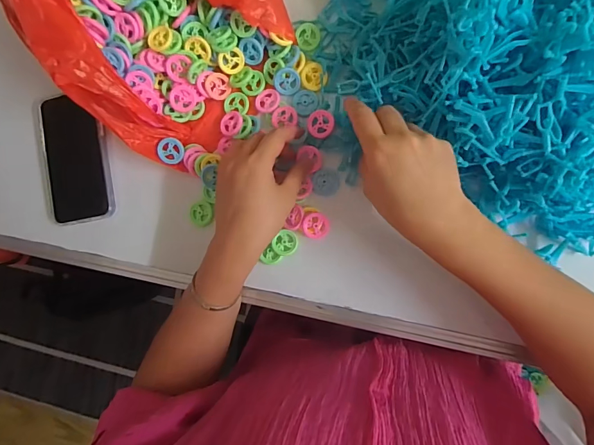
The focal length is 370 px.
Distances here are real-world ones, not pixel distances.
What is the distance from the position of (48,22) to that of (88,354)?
0.965 m

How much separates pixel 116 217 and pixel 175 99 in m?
0.160

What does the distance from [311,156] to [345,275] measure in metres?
0.136

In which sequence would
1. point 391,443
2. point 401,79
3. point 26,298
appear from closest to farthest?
point 391,443 → point 401,79 → point 26,298

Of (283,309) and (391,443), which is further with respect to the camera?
(283,309)

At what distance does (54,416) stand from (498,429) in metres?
1.308

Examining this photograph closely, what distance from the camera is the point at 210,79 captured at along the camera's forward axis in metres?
0.428

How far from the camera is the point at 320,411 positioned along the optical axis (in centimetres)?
29.9

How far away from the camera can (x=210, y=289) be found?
36.3cm

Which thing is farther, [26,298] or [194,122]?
[26,298]

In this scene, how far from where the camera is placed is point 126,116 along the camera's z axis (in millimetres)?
407

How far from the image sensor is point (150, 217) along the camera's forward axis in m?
0.448

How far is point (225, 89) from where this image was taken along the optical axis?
435 mm

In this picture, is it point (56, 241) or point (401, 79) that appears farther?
point (56, 241)

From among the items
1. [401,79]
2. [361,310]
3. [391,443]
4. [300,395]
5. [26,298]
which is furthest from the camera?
[26,298]

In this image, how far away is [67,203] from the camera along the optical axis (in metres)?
0.457

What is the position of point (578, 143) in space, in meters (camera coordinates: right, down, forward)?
(0.235, -0.066, 0.310)

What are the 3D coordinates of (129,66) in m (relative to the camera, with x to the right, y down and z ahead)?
(-0.186, -0.173, 0.411)

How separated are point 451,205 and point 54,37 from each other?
39.7 cm

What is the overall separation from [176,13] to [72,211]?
265 mm

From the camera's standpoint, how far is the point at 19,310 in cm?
109.5

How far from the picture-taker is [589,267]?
63.3 centimetres

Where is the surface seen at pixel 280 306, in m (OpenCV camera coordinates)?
(-0.018, 0.095, 0.419)
